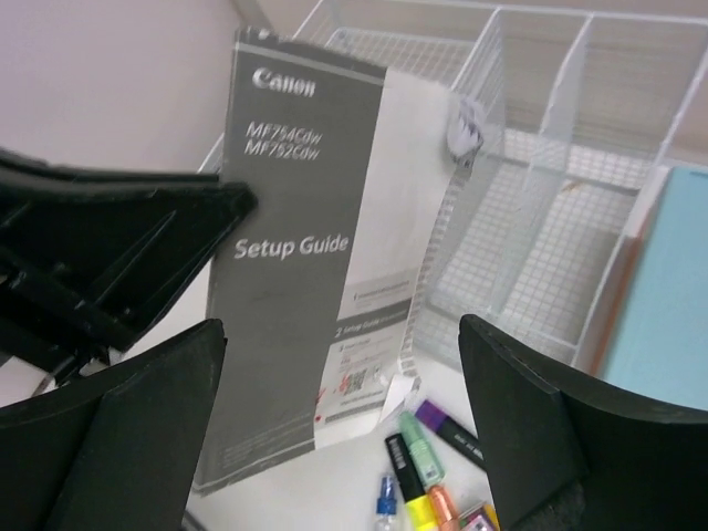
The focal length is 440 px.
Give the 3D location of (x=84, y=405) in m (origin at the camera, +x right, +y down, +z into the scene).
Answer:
(-0.048, 0.024, 0.077)

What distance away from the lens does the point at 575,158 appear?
0.60m

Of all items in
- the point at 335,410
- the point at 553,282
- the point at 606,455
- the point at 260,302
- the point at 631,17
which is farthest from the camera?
the point at 553,282

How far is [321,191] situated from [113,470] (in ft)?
0.55

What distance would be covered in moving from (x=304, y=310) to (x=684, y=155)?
562mm

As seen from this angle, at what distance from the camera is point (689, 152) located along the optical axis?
54.4 cm

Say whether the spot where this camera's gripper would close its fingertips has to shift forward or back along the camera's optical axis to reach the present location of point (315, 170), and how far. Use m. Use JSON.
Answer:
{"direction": "forward", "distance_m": 0.071}

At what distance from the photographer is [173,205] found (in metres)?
0.18

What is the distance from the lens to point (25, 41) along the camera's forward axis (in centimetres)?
56.7

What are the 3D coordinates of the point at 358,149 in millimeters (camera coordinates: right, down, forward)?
(1, -63, 233)

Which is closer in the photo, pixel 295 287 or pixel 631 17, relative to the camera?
pixel 295 287

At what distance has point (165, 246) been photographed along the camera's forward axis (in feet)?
0.60

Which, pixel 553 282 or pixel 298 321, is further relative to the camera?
pixel 553 282

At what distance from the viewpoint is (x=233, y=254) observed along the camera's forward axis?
210mm

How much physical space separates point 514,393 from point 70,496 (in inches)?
3.33

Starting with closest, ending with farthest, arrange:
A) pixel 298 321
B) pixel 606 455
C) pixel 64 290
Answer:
pixel 606 455 < pixel 64 290 < pixel 298 321

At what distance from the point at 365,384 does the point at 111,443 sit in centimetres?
25.5

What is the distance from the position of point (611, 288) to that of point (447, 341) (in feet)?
0.67

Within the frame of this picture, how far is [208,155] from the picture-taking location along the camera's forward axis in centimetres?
86.1

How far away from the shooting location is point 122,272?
17.1 centimetres

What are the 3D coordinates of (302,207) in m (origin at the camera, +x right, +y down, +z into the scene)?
(-0.028, -0.031, 0.225)

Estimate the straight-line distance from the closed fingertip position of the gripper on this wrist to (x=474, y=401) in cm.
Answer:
4.9

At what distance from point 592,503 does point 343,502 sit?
0.52 m

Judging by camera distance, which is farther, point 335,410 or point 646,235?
point 646,235

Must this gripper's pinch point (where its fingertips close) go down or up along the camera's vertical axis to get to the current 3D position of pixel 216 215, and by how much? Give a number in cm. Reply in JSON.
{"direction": "up", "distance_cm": 4.3}

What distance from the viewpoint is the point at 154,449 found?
0.10 m

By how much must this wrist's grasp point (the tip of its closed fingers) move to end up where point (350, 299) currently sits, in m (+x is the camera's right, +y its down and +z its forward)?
(0.001, 0.000, 0.129)
